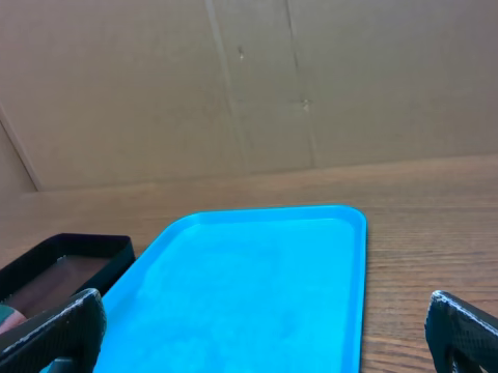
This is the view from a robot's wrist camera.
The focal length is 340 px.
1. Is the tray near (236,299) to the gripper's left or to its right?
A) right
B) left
B)
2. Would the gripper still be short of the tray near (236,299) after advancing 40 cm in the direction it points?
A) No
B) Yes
A)
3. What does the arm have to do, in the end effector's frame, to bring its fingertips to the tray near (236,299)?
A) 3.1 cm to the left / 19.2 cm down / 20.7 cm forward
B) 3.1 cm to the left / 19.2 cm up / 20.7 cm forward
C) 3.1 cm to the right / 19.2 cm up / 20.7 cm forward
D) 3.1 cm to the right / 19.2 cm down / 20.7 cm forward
A)
